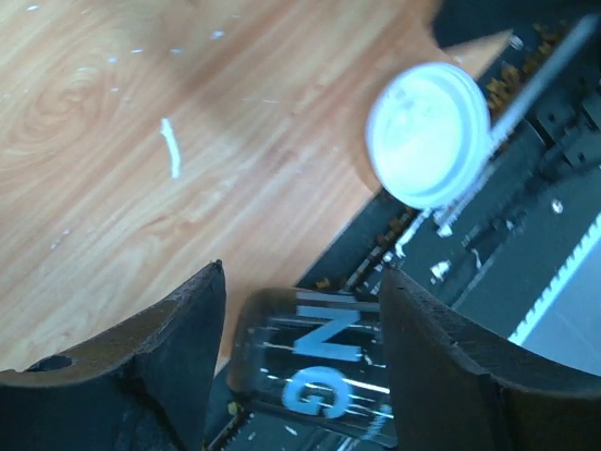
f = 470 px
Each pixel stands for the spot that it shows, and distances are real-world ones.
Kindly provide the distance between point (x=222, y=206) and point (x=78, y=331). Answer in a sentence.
distance from point (x=222, y=206) to point (x=78, y=331) is roughly 10.5 cm

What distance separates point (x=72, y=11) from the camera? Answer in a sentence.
From the lens, point (x=72, y=11) is about 25.2 cm away.

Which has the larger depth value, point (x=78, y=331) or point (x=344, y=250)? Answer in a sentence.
Comparing point (x=344, y=250) and point (x=78, y=331), the more distant object is point (x=344, y=250).

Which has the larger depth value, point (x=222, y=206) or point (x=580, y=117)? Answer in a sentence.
Of the two, point (x=222, y=206) and point (x=580, y=117), the farther is point (x=580, y=117).

